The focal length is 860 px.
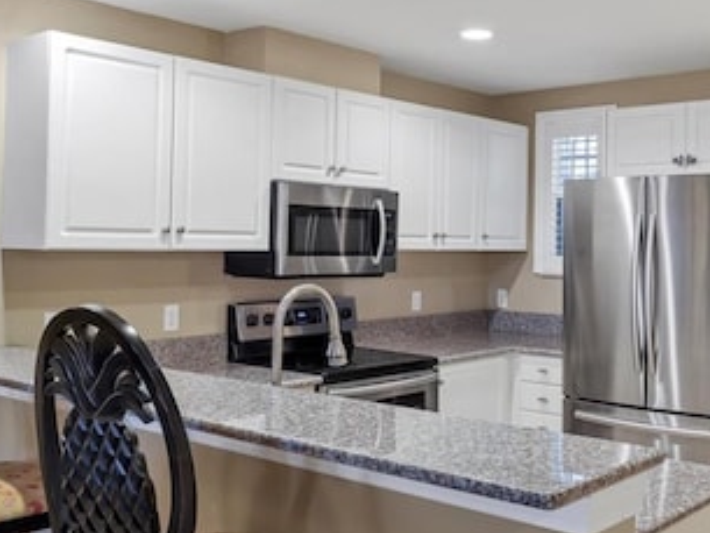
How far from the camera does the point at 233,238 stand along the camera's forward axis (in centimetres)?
369

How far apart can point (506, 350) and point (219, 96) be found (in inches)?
82.6

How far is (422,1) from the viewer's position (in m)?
3.36

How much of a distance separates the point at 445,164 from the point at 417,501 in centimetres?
331

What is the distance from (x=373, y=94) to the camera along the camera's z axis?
14.3 ft

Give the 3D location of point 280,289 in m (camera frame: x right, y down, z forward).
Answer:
(-0.35, 0.11, 4.22)

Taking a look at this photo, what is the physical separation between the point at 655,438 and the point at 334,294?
175 centimetres

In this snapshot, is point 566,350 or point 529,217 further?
point 529,217

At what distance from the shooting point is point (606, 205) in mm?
3936

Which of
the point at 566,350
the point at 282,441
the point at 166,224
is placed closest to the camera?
the point at 282,441

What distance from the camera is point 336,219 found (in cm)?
405

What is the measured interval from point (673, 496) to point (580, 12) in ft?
7.56

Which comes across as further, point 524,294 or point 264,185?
point 524,294

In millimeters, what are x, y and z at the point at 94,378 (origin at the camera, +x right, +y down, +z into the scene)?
(-456, 198, 1583)

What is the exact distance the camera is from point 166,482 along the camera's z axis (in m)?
2.20

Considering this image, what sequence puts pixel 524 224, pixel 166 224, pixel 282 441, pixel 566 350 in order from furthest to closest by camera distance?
1. pixel 524 224
2. pixel 566 350
3. pixel 166 224
4. pixel 282 441

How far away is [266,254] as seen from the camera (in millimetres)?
3854

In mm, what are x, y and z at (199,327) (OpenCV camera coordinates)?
(-682, 269, 3925)

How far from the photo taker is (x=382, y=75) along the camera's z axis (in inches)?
189

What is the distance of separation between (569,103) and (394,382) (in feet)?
7.47

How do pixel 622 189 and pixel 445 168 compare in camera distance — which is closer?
pixel 622 189

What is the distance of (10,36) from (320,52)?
135cm

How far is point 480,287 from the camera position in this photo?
5.53 m
